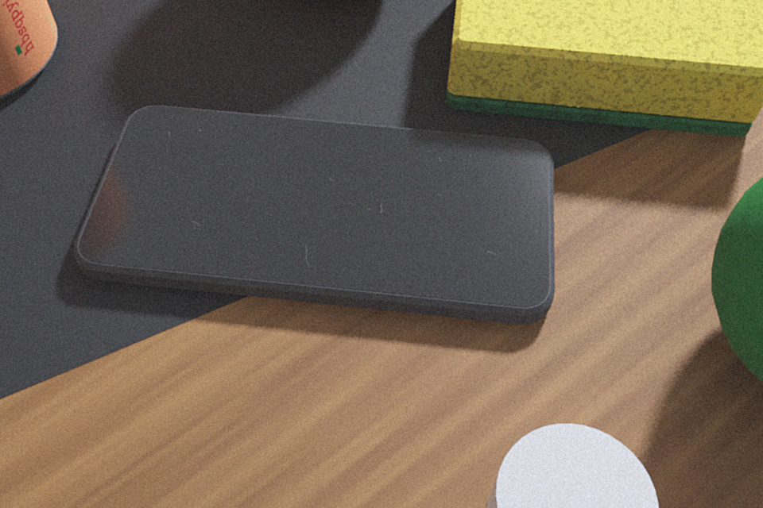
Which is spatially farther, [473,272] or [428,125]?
[428,125]

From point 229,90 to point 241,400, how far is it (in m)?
0.123

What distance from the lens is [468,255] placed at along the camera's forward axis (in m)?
0.241

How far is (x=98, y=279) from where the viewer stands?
0.242 m

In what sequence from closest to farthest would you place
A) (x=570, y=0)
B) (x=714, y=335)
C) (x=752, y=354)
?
(x=752, y=354) → (x=714, y=335) → (x=570, y=0)

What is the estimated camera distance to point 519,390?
0.224 meters

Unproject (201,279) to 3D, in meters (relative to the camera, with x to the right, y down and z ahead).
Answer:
(-0.053, 0.008, 0.236)

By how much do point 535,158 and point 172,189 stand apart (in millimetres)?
117

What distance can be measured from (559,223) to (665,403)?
2.61 inches

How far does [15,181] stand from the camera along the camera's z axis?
0.872 feet

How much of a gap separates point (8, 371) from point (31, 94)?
4.45 inches

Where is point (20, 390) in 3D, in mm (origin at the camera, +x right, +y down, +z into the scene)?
(-100, 38, 222)

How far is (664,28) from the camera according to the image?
26.9 centimetres

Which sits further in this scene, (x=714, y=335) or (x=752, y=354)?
(x=714, y=335)

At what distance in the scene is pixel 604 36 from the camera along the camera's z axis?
10.47 inches

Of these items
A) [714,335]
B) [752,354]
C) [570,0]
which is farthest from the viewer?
[570,0]

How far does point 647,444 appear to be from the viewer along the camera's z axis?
216 mm

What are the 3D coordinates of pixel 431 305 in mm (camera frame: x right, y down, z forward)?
(14, 15, 232)

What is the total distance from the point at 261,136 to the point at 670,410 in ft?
0.500

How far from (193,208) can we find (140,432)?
0.071 m

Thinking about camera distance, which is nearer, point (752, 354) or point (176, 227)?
point (752, 354)

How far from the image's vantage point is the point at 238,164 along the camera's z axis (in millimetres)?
260

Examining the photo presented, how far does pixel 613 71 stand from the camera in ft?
0.866
